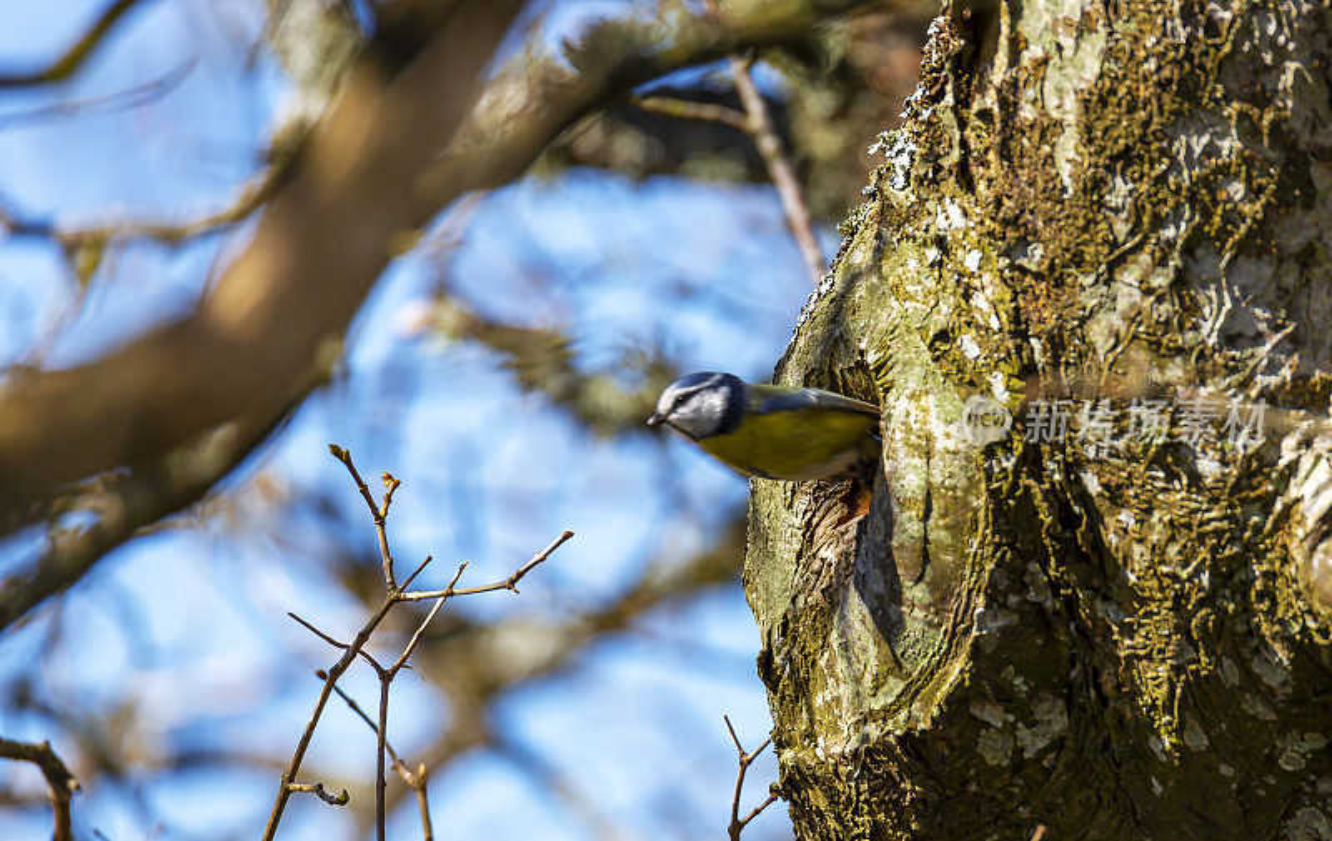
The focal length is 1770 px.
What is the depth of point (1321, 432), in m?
0.533
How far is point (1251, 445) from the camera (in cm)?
53.6
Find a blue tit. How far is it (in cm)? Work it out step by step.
Pixel: (770, 425)
Edges: (656, 405), (878, 445)
Apparent size = sqrt((878 - 656)**2 + (445 - 405)**2) = 226 px
True size ~ 7.9 cm
Distance = focal length * true size / apparent size = 1770 * 7.9 / 226 = 61.9 cm
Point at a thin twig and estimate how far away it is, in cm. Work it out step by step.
Pixel: (778, 165)
Edges: (735, 57), (820, 277)
Apparent size = sqrt((820 - 735)**2 + (277 - 57)**2) = 236 px
True size ~ 12.0 cm
Distance = focal length * true size / apparent size = 1770 * 12.0 / 236 = 90.0 cm
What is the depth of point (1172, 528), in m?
0.542
